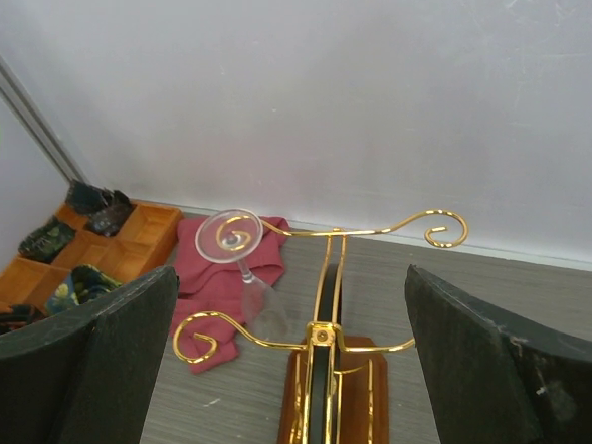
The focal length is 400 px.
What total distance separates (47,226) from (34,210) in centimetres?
11.1

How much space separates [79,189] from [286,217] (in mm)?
394

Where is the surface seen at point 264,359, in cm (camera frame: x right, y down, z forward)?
(-4.6, 20.2, 57.7)

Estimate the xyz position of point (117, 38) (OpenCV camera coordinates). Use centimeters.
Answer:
(-25.8, -26.4, 56.7)

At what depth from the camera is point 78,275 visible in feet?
2.048

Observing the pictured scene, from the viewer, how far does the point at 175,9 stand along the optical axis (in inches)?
20.04

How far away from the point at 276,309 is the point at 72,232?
438mm

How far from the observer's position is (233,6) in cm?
48.5

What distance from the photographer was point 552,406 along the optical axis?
0.065 meters

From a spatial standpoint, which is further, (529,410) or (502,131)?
(502,131)

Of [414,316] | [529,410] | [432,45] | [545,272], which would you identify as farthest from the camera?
[545,272]

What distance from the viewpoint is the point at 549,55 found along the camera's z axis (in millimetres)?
424

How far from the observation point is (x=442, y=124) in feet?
1.712

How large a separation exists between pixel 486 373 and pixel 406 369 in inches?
19.61

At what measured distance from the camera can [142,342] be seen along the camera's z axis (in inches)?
4.60

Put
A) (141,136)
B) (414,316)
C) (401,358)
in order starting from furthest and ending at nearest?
(141,136) > (401,358) > (414,316)

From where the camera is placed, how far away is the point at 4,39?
625 mm

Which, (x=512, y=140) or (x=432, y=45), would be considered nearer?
(x=432, y=45)

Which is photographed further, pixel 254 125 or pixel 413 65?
pixel 254 125

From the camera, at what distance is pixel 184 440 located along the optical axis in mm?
516

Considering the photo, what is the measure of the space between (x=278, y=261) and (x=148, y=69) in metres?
0.361

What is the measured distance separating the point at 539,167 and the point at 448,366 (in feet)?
1.706

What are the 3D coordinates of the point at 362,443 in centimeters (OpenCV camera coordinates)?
(8.1, 27.0, 47.3)
